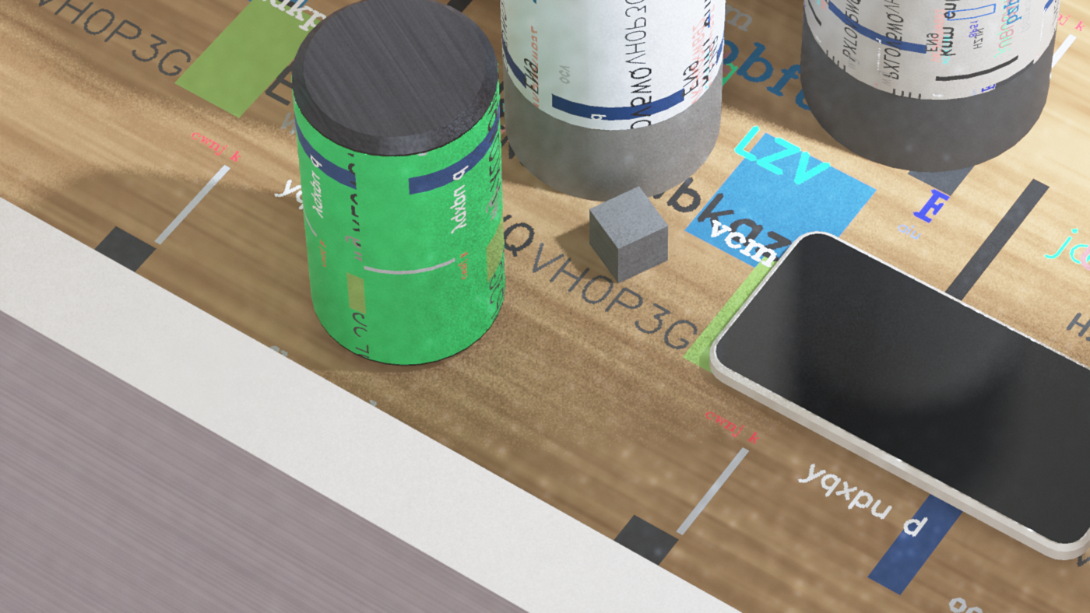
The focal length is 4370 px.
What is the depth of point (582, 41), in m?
1.44
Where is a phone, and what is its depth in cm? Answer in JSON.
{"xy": [919, 388], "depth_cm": 145.3}
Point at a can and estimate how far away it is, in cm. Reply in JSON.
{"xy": [401, 179], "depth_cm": 138.5}
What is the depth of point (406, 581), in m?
0.76
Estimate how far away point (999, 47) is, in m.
1.47
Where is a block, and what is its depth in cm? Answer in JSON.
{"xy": [628, 234], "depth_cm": 147.9}
